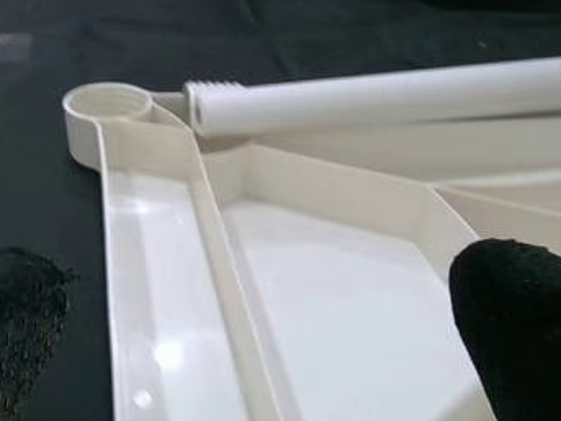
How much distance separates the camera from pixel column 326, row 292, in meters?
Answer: 0.318m
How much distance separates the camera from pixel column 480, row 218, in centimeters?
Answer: 34.3cm
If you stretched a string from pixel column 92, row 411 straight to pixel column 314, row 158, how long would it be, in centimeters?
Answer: 19.6cm
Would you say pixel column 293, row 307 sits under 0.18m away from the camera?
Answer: no
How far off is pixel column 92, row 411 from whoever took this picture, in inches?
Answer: 9.7in
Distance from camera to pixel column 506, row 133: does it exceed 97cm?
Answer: no
